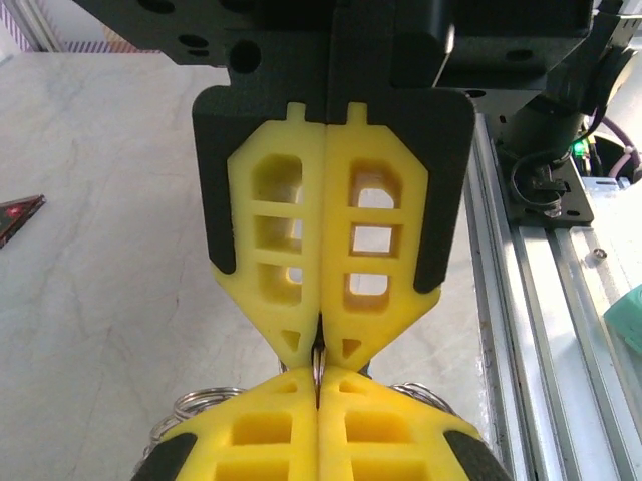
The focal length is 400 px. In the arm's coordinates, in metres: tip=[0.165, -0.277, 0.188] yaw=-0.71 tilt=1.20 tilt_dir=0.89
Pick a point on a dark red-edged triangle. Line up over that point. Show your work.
Dark red-edged triangle: pixel (16, 212)
Going straight down, the gripper lands: below the image
Error right in the image ~ -0.310 m
Error up in the image ~ 0.248 m
Image right, in the arm's axes = (cos(yaw), sin(yaw)) = (cos(-0.71), sin(-0.71)) = (0.758, -0.652)
Image up, in the arm's axes = (-sin(yaw), cos(yaw)) = (0.652, 0.758)
Move = error right * image right + error up * image up = -0.310 * (0.758, -0.652) + 0.248 * (0.652, 0.758) = (-0.073, 0.390) m
New position = tip + move = (0.165, -0.277) + (-0.073, 0.390) = (0.092, 0.113) m
Distance to move = sqrt((-0.073)**2 + 0.390**2) = 0.397 m
Lined up already (within 0.02 m)? 0.397 >= 0.02, so no
